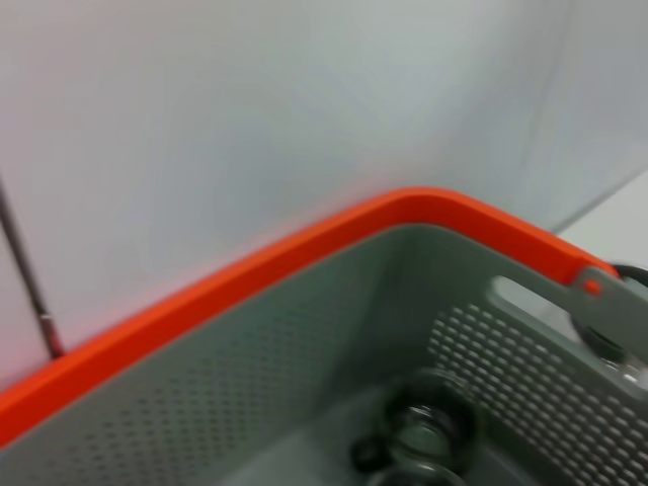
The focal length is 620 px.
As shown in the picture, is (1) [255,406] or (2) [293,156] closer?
(2) [293,156]

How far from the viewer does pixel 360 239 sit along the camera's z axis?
1.260 feet

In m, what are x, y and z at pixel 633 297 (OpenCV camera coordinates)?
(0.167, 0.027, 0.329)

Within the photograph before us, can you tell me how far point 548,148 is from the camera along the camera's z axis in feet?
1.75

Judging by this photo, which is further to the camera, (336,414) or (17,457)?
(336,414)

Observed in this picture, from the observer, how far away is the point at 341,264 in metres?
0.39

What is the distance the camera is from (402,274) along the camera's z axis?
0.43 metres

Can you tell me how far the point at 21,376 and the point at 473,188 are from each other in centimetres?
34.1

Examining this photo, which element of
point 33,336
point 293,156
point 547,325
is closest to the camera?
point 33,336

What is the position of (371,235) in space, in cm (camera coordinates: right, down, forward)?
(3.4, -0.7, 38.8)

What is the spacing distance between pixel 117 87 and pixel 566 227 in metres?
0.55

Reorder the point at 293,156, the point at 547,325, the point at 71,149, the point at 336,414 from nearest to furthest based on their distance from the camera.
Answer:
the point at 71,149 → the point at 293,156 → the point at 547,325 → the point at 336,414

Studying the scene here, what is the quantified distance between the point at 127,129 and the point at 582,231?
547 mm

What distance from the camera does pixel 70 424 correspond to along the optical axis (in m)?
0.30

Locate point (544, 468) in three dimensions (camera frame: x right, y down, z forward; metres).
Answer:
(0.158, 0.155, 0.435)

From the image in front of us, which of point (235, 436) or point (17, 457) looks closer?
point (17, 457)

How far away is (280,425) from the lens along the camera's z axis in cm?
45.1

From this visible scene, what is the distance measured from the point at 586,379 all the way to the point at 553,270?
0.07 meters

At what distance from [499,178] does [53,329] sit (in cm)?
36.0

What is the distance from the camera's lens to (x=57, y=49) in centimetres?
21.5

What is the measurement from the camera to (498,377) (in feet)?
1.40

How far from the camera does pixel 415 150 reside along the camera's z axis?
0.40 meters

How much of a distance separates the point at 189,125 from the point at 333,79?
0.276ft
